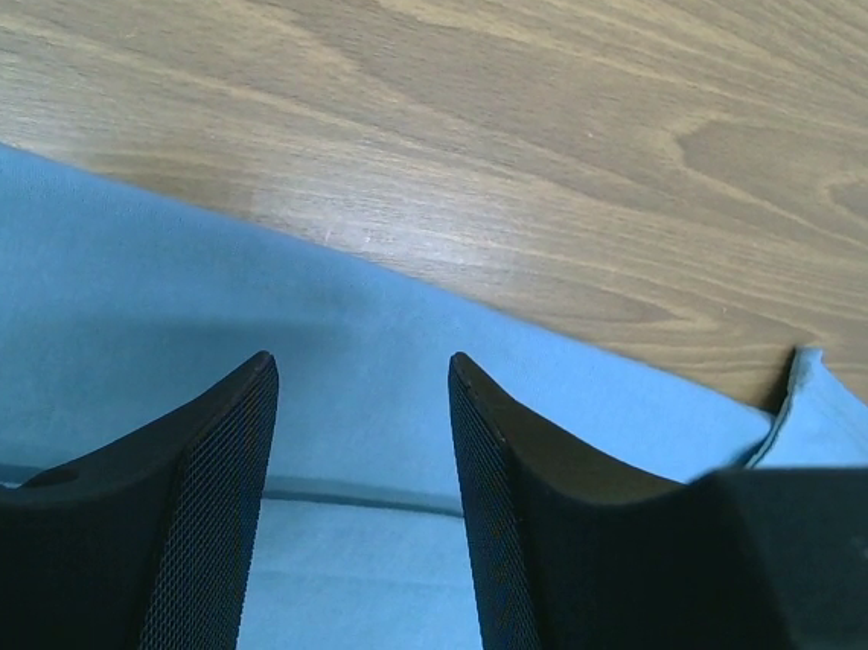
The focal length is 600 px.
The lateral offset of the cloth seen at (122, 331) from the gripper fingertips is 6 cm left.
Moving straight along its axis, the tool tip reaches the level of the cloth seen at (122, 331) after 1 cm.
